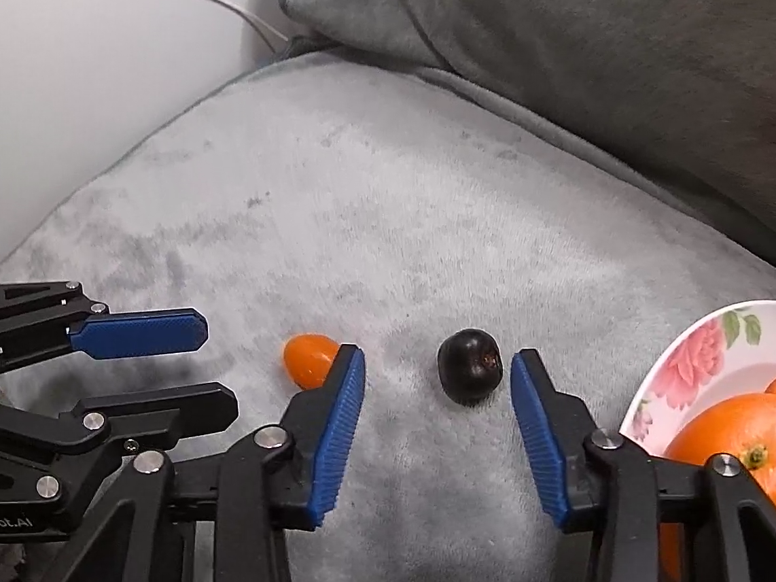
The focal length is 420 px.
If your gaze crosses the photo side to side and lands on the red tomato-like fruit near 308,355 earlier than the dark round fruit near 470,364, which edge is it heading toward, left or right? Format: JSON Answer: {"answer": "right"}
To crop this photo so the red tomato-like fruit near 308,355 stays in but the dark round fruit near 470,364 is cut off, which side should I trim from, left or right? Format: JSON Answer: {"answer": "right"}
